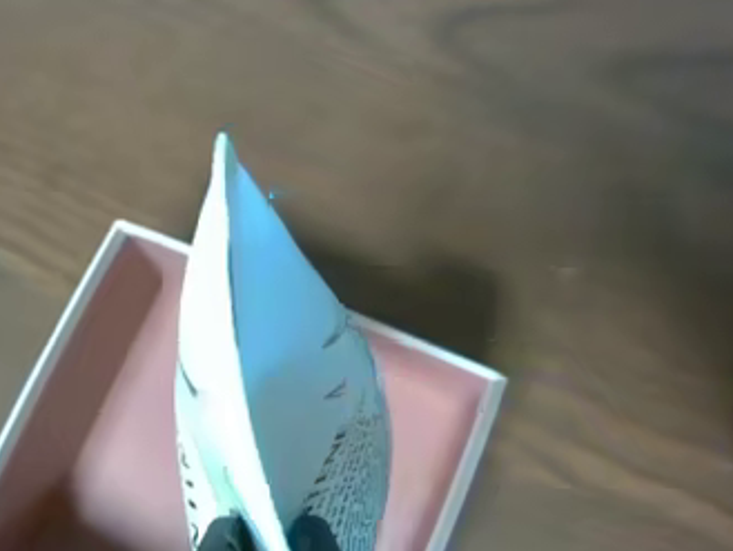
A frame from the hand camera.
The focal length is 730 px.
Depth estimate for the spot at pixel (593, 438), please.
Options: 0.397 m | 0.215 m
0.397 m
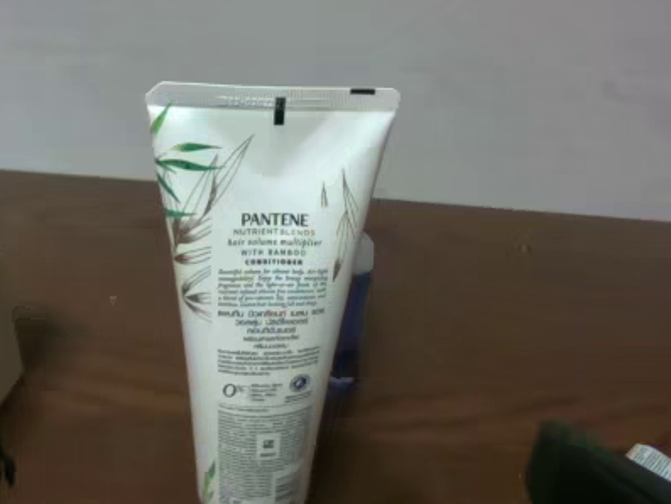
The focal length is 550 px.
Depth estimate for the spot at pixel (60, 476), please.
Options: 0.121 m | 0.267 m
0.267 m
